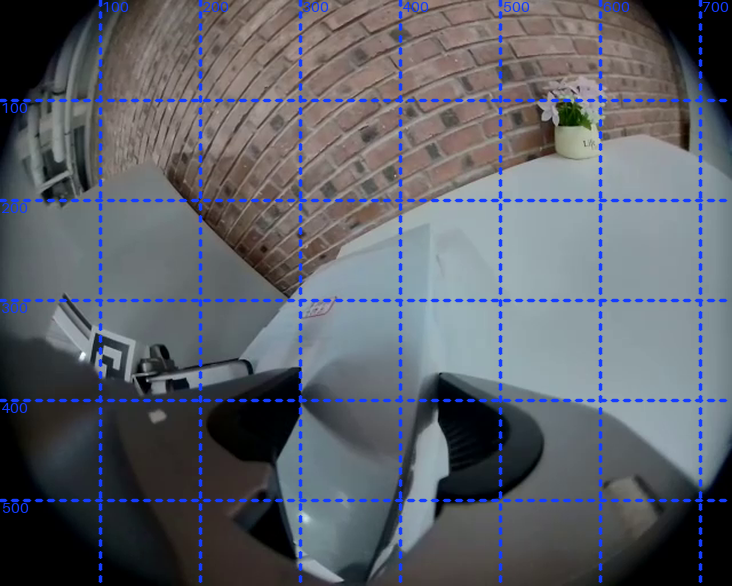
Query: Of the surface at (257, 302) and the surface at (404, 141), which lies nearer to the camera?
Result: The surface at (404, 141)
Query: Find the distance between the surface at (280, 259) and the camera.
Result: 63.1 cm
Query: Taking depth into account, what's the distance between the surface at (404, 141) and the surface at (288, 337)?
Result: 46.1 cm
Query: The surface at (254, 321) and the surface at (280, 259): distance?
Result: 25.5 cm
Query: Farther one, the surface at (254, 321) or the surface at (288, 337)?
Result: The surface at (254, 321)
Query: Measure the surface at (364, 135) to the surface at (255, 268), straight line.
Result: 66.3 cm
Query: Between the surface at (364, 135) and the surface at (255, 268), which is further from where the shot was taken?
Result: The surface at (255, 268)
